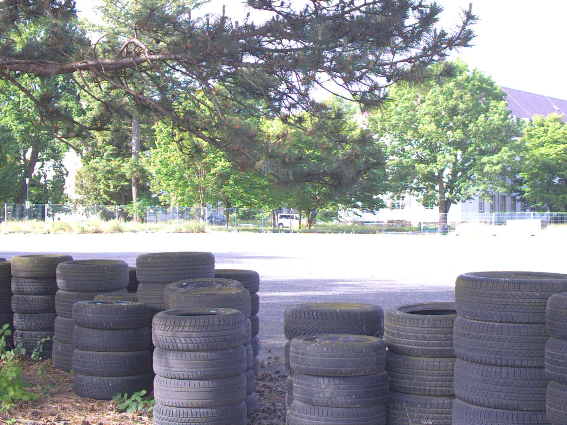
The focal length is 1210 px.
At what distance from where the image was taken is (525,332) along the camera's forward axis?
6361 millimetres

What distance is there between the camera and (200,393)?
25.9 feet

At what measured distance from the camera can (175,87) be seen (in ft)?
33.3

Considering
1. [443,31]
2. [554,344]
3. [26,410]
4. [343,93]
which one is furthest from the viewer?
[443,31]

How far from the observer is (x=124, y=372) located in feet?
30.7

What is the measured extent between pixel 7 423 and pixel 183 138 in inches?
138

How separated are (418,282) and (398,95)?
48.9ft

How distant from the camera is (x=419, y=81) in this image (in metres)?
9.92

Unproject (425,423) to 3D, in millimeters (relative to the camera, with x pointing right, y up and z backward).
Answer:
(832, -1231, -7123)

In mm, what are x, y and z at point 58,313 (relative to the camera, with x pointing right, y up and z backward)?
(-2108, -939, -11421)

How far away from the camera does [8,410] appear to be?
8.87 m

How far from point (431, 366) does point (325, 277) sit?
19402 millimetres

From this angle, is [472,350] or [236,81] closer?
[472,350]

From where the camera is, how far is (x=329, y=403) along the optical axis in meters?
6.93

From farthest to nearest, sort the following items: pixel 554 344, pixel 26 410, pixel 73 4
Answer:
1. pixel 73 4
2. pixel 26 410
3. pixel 554 344

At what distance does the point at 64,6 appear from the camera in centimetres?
1238

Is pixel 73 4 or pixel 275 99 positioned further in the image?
pixel 73 4

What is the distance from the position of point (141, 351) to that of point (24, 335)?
2572 mm

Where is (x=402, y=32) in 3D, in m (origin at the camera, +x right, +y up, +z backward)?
(1.10, 1.66, -11.23)

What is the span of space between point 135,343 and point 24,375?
87 cm

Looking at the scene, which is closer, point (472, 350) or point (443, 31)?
point (472, 350)

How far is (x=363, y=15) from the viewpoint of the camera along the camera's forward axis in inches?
423

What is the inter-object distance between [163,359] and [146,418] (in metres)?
0.87
